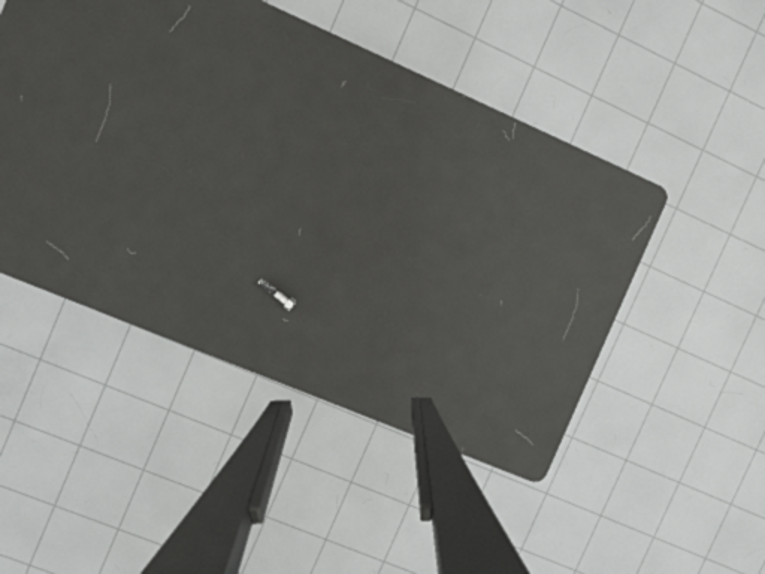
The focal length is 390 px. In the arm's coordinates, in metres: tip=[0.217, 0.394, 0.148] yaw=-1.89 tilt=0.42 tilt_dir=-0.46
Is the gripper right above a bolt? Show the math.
Bolt: at (278, 295)
Where the gripper would land: (357, 319)
Error right in the image ≈ -0.052 m
Error up in the image ≈ 0.018 m
Image right, in the arm's axes = (cos(yaw), sin(yaw)) = (cos(-1.89), sin(-1.89)) = (-0.314, -0.949)
Image up, in the arm's axes = (-sin(yaw), cos(yaw)) = (0.949, -0.314)
Move = error right × image right + error up × image up = -0.052 × (-0.314, -0.949) + 0.018 × (0.949, -0.314) = (0.033, 0.044) m
Target = tip + move = (0.217, 0.394) + (0.033, 0.044) = (0.250, 0.438) m
Length of the move = √(0.033² + 0.044²) = 0.055 m
Lined up (within 0.02 m)? 0.055 ≥ 0.02, so no
